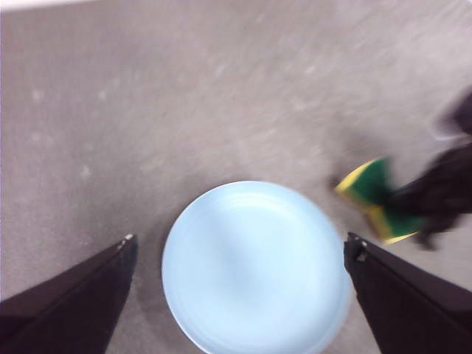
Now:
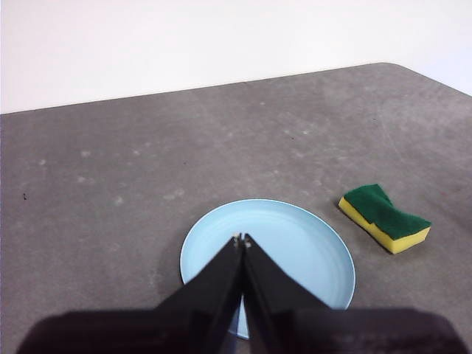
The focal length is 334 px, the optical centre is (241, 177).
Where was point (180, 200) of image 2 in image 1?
[159, 171]
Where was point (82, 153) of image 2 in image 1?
[34, 95]
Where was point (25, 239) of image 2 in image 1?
out of view
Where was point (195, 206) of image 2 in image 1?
[177, 181]
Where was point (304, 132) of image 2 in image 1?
[308, 70]
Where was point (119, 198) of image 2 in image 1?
[86, 167]
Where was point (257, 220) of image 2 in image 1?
[247, 206]
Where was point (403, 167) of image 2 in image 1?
[412, 129]
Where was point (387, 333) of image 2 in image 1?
on the gripper
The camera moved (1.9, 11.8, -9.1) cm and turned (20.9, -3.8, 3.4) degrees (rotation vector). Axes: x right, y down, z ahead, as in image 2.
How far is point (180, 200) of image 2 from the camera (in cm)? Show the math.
Match in image 1: (159, 171)
Lens distortion: small
Corrected for the turn = (159, 171) rotated by (-20.9, 3.8, -3.4) degrees = (181, 301)
Shift in y = 301 - 200 = 101 px
Pixels from centre = 301 - 177 = 124 px
Depth = (focal length * move down - pixels from centre * move ahead) / shift = (334 * 11.8 - 124 * (-9.1)) / 101 = (3941.2 - (-1128.4)) / 101 = 5069.6 / 101 = 50.2 cm
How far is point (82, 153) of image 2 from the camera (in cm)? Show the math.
Match in image 1: (34, 95)
Lens distortion: small
Corrected for the turn = (34, 95) rotated by (-20.9, 3.8, -3.4) degrees = (66, 230)
Shift in y = 230 - 153 = 77 px
Pixels from centre = 230 - 177 = 53 px
Depth = (focal length * move down - pixels from centre * move ahead) / shift = (334 * 11.8 - 53 * (-9.1)) / 77 = (3941.2 - (-482.3)) / 77 = 4423.5 / 77 = 57.4 cm
